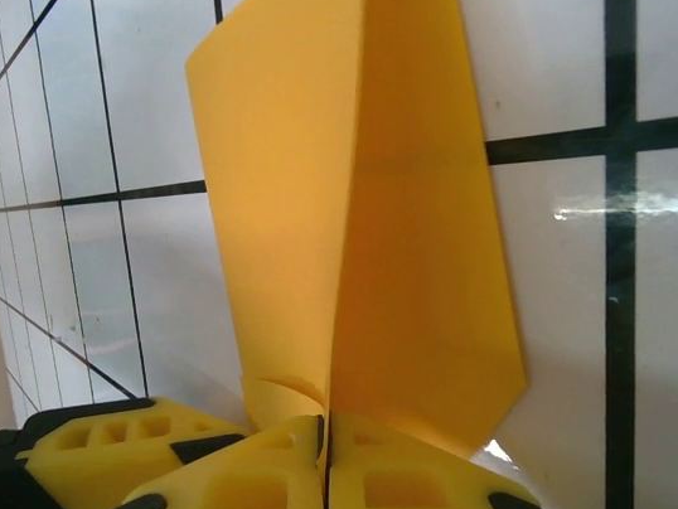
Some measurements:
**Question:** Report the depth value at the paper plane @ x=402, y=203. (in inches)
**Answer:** 3.7 inches

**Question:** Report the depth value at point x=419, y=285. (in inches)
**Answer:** 3.7 inches

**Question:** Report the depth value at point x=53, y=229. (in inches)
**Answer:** 12.4 inches

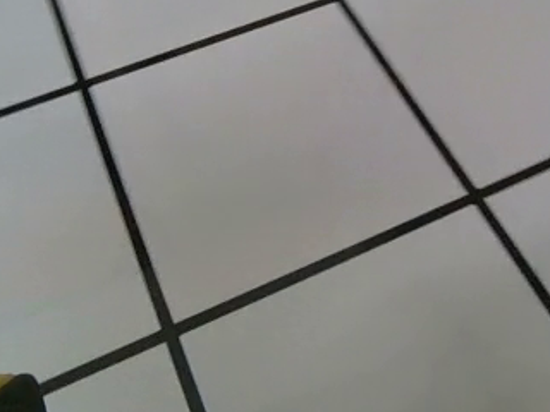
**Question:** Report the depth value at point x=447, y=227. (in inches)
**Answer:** 8.1 inches

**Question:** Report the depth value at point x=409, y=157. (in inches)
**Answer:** 8.6 inches

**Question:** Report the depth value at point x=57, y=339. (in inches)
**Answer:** 7.9 inches

